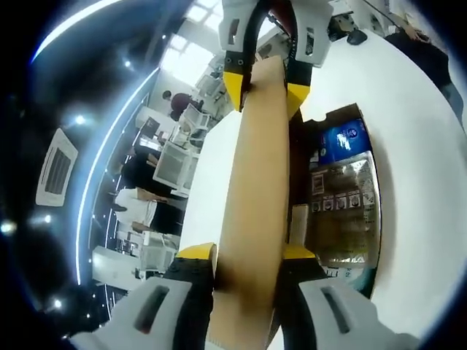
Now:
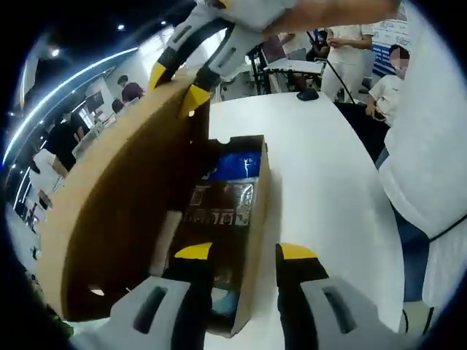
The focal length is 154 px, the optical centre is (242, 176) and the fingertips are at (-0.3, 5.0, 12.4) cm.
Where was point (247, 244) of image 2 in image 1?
[376, 222]
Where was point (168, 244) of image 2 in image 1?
[304, 240]
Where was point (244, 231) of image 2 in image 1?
[373, 209]
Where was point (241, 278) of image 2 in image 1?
[378, 255]
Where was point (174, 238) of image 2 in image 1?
[307, 233]
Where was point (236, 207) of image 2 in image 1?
[360, 187]
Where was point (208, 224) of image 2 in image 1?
[338, 210]
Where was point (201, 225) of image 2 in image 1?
[332, 213]
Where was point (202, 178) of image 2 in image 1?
[310, 161]
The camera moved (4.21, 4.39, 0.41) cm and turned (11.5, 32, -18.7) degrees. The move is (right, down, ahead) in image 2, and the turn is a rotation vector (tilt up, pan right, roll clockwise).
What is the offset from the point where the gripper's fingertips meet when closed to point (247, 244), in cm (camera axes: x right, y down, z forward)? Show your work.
Match in image 1: (376, 222)
Lens distortion: too large to triangulate
Estimated depth ≈ 16.3 cm
Right of the camera ≈ 0.5 cm
Down from the camera ≈ 7.8 cm
From the fingertips = (right, down, depth) - fingertips = (0.5, 7.8, 16.3) - (-0.3, 5.0, 12.4) = (0.8, 2.8, 3.9) cm
Is that point where the fingertips would close? no
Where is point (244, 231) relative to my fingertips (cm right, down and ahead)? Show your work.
Match in image 1: (373, 209)
Lens distortion: too large to triangulate
Estimated depth ≈ 17.6 cm
Right of the camera ≈ 0.3 cm
Down from the camera ≈ 6.6 cm
From the fingertips = (right, down, depth) - fingertips = (0.3, 6.6, 17.6) - (-0.3, 5.0, 12.4) = (0.6, 1.6, 5.2) cm
Is that point where the fingertips would close? no
